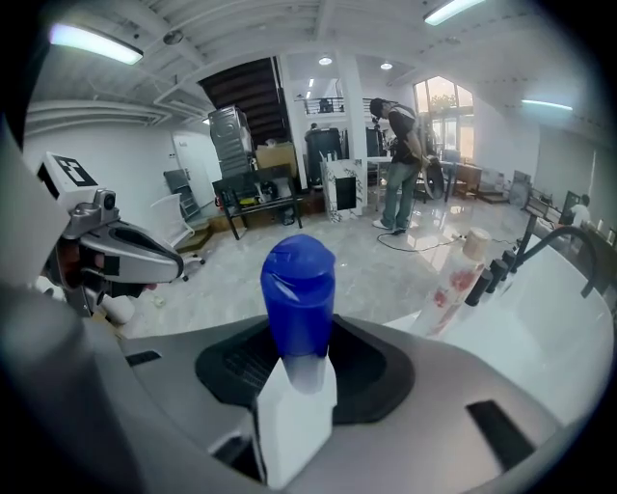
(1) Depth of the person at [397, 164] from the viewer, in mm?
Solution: 1237 mm
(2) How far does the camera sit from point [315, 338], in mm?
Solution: 69 mm
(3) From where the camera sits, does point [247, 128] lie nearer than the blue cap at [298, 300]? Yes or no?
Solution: no
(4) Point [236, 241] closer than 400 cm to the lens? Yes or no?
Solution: yes
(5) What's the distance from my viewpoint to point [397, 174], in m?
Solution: 1.286 m
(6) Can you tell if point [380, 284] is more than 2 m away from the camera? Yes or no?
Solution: no
